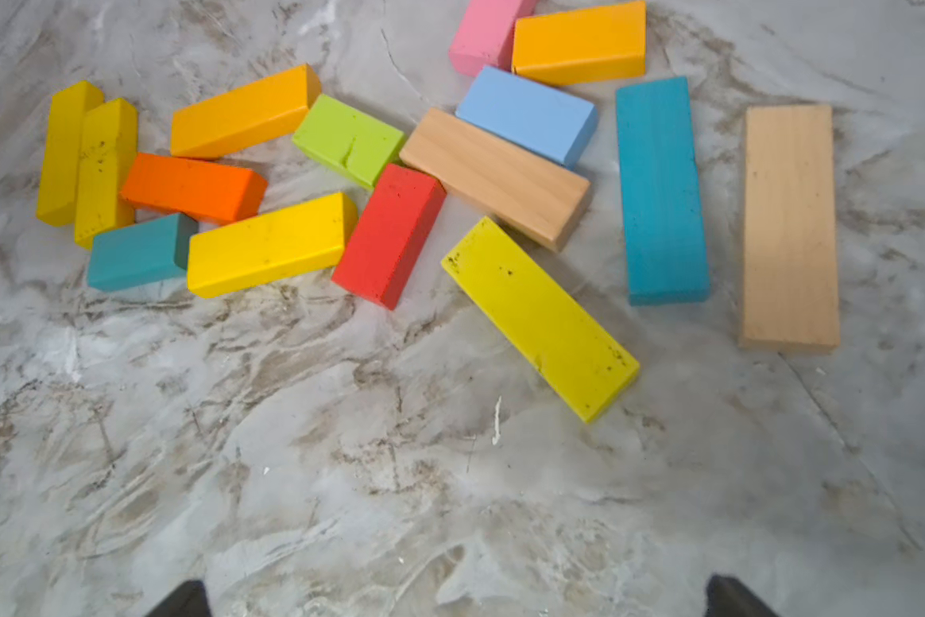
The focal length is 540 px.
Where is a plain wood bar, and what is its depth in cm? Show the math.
Position in the image: (788, 225)
Edge pixels: (789, 105), (789, 350)
Apparent span = 350 - 105 = 245 px
Actual span ≈ 9.0 cm
Distance = focal length * actual span / apparent span = 540 * 9.0 / 245 = 19.8 cm
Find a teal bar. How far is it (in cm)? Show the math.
Position in the image: (659, 188)
Edge pixels: (650, 82), (671, 302)
Apparent span = sqrt((671 - 650)^2 + (302 - 82)^2) = 221 px
Actual span ≈ 9.0 cm
Distance = focal length * actual span / apparent span = 540 * 9.0 / 221 = 22.0 cm
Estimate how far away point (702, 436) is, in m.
0.197
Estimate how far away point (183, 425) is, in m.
0.267
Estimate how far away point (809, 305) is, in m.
0.185
